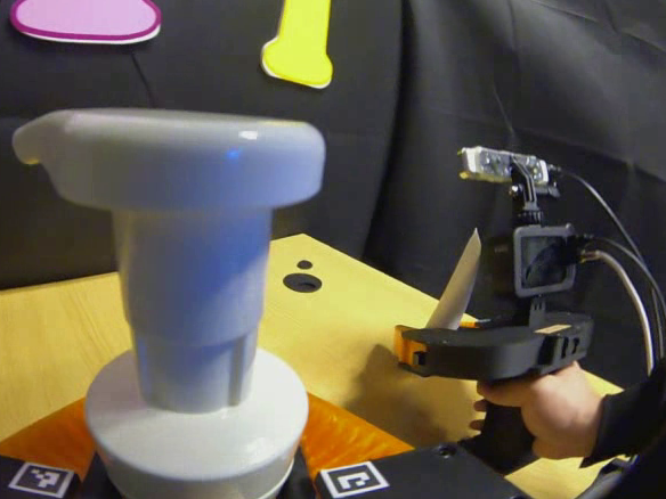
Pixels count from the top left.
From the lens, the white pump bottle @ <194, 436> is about 0.063 metres away.
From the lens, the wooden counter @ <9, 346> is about 0.260 metres away.
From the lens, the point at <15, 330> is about 0.282 metres away.
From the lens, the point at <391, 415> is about 0.352 metres away.
